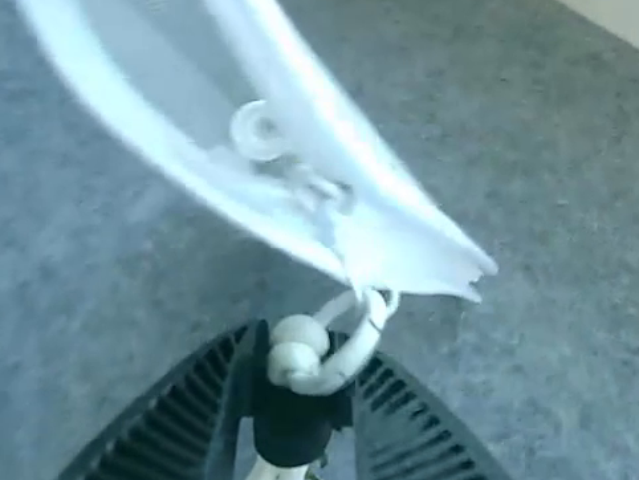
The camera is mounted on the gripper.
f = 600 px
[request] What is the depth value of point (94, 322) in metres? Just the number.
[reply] 0.251
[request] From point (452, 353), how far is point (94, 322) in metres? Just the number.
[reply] 0.152
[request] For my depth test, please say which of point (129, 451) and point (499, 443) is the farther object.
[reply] point (499, 443)
